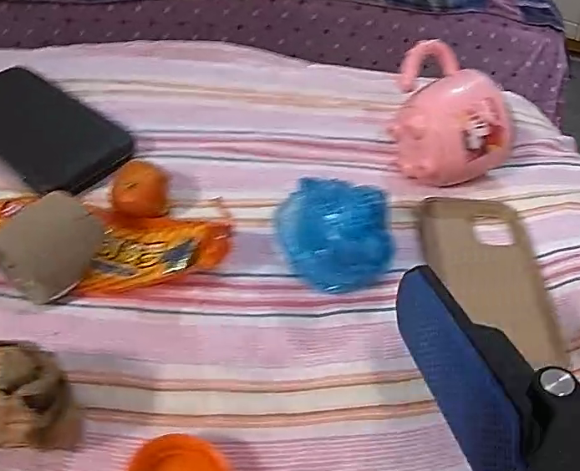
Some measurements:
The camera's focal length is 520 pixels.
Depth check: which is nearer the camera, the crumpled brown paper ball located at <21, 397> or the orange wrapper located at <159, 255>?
The crumpled brown paper ball.
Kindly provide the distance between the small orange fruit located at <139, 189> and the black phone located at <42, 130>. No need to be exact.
10 cm.
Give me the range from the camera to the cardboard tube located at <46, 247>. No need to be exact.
24 cm.
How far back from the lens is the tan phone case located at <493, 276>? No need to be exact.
30 cm.
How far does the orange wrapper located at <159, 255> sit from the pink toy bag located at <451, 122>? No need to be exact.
21 cm.
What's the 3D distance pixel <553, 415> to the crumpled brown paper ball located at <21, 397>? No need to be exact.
17 cm.
